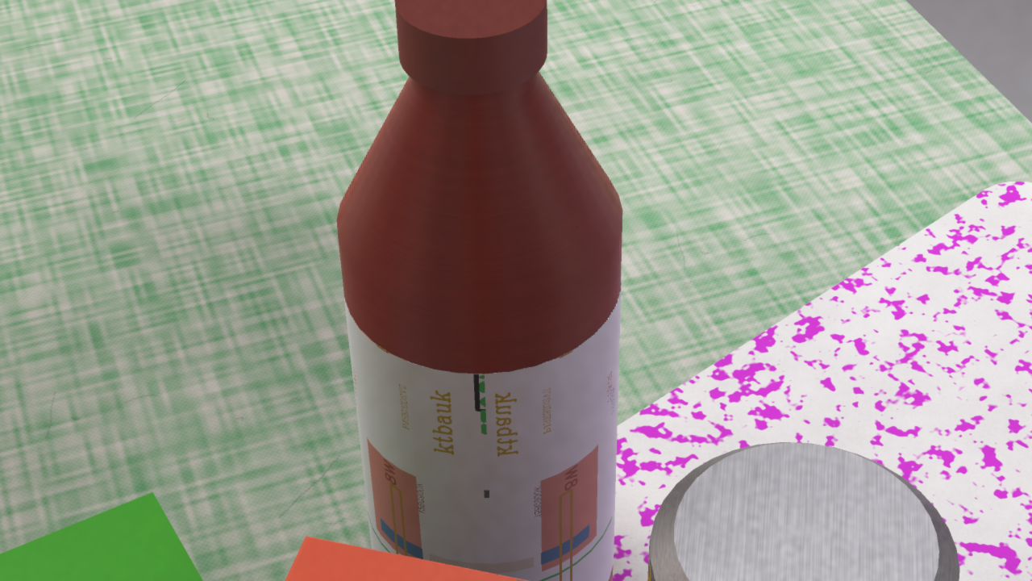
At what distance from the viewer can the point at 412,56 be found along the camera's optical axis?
0.34 m

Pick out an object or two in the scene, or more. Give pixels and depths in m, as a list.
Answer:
- bottle [484, 306]: 0.360 m

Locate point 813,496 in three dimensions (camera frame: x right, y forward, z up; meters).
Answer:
(0.052, 0.309, -0.036)

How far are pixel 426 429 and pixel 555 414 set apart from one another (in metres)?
0.03

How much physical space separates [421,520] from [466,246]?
0.266ft

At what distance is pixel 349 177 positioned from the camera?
1.974 ft

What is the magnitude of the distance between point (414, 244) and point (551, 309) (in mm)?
31

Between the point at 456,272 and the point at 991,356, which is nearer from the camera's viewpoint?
the point at 456,272

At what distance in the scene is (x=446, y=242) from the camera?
1.172 feet

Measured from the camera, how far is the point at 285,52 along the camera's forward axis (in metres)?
0.66

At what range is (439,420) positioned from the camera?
1.256ft

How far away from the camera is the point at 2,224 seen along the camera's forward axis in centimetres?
58.6

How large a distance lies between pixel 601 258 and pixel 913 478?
16.5 centimetres

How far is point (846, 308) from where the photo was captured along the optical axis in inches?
21.51

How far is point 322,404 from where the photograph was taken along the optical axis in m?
0.52

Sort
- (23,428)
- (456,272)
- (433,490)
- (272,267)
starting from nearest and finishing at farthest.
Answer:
(456,272) < (433,490) < (23,428) < (272,267)

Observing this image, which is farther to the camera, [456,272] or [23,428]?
[23,428]

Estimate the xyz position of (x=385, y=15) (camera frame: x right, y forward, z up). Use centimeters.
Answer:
(-5.0, 67.8, 10.6)
